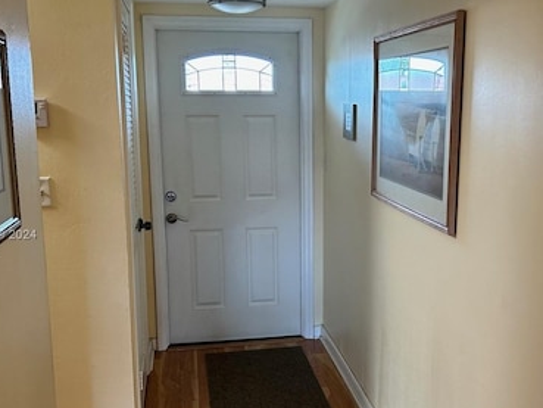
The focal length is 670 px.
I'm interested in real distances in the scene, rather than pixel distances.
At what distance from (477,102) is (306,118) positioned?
219cm

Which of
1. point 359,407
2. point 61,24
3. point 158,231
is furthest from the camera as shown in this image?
point 158,231

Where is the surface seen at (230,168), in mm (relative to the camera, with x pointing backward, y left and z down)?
(-4164, 248, -213)

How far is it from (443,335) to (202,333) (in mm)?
2307

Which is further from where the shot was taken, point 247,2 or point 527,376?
point 247,2

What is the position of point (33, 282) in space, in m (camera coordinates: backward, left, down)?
(-1.72, 0.59, 0.20)

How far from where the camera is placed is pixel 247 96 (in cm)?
411

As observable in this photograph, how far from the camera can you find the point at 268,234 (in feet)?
14.0

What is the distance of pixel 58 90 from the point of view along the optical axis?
2684 mm

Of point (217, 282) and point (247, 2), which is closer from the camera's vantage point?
point (247, 2)

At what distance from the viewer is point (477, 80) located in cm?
196

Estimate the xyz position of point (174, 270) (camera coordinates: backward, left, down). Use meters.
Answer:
(-4.20, 0.60, 0.41)

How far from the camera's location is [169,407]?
11.4ft

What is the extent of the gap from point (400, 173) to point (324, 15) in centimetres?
171

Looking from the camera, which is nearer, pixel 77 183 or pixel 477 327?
pixel 477 327

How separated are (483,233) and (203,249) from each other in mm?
2519

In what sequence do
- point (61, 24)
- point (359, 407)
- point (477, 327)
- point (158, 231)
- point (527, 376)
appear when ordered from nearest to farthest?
point (527, 376)
point (477, 327)
point (61, 24)
point (359, 407)
point (158, 231)

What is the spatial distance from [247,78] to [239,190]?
0.68 metres

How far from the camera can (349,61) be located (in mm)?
3466

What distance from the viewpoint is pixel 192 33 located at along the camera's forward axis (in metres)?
4.00

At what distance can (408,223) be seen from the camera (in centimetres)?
261

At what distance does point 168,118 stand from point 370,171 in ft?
4.75

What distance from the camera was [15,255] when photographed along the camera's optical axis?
157cm
